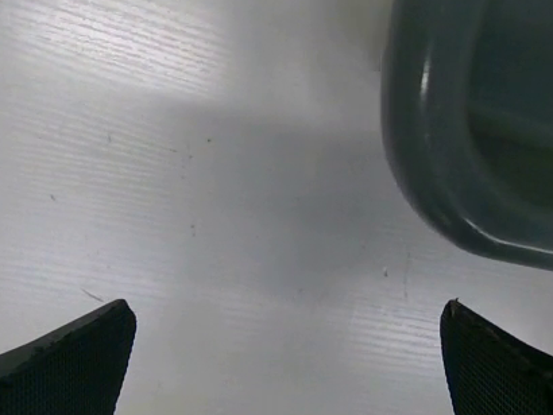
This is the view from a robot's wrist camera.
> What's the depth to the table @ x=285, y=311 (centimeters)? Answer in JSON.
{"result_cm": 30.4}
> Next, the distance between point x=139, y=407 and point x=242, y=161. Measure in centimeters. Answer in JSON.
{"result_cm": 16.4}
